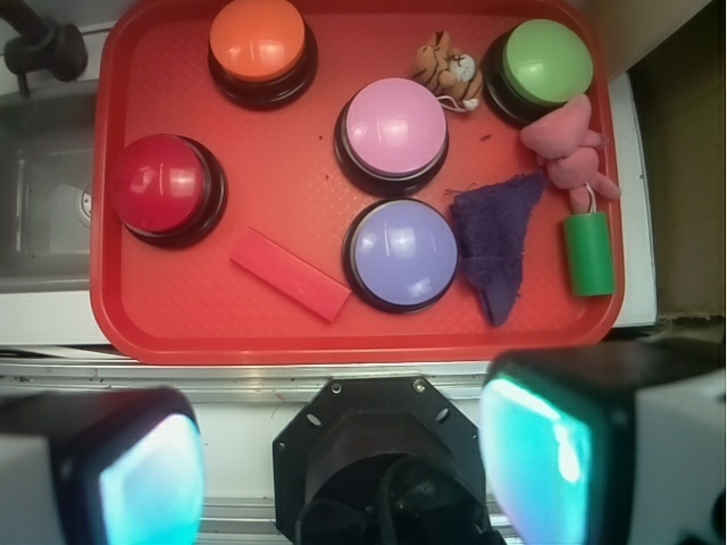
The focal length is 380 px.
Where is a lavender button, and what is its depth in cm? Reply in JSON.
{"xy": [401, 251], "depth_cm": 26.0}
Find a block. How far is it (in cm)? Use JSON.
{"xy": [291, 275], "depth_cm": 27.5}
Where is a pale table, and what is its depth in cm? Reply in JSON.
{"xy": [638, 170], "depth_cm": 29.1}
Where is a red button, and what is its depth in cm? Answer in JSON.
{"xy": [164, 187], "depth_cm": 25.5}
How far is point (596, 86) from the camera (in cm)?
28.1
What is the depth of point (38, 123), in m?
0.307
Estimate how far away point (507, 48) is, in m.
0.268
